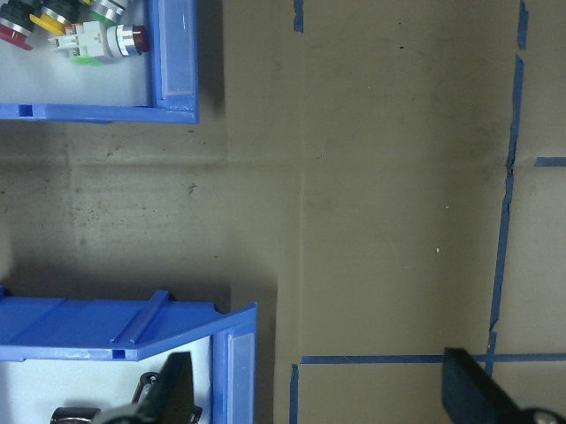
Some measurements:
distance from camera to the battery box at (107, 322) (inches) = 16.2
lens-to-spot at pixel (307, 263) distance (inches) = 18.6
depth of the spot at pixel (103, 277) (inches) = 18.5
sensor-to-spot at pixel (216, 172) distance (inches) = 17.8
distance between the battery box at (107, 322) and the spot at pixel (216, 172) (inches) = 7.5
